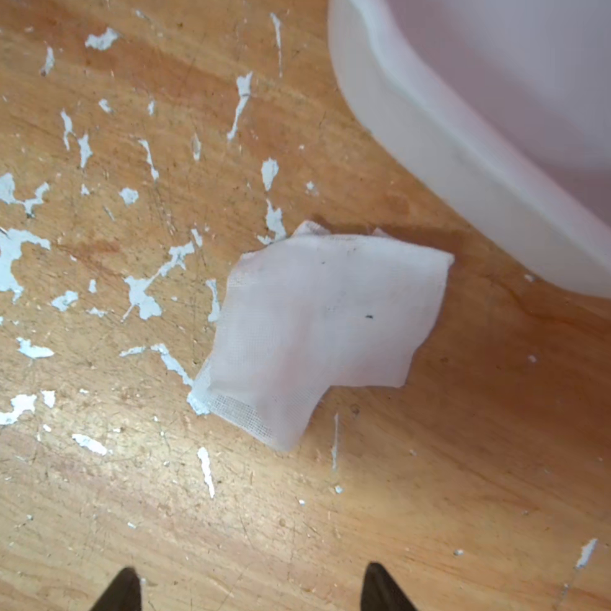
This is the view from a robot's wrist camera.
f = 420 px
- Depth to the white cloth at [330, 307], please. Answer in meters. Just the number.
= 0.150
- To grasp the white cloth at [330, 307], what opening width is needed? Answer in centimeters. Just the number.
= 7.2
